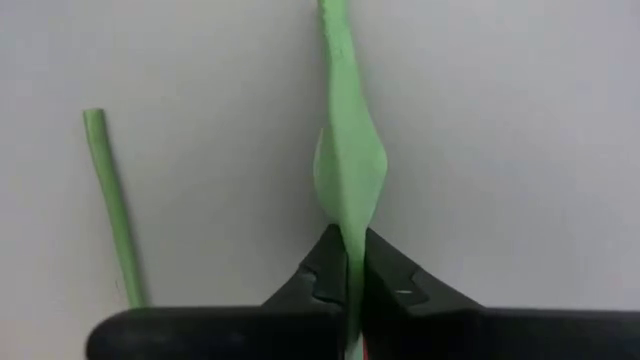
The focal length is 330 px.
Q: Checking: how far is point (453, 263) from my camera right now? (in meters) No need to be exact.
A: About 0.10 meters.
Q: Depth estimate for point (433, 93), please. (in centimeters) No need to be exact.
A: About 9 centimeters.
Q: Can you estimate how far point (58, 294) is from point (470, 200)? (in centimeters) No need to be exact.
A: About 14 centimeters.
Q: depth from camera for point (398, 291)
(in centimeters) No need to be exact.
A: About 6 centimeters.
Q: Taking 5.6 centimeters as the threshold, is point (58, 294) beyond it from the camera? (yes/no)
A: Yes.
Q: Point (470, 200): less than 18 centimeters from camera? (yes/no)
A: Yes.
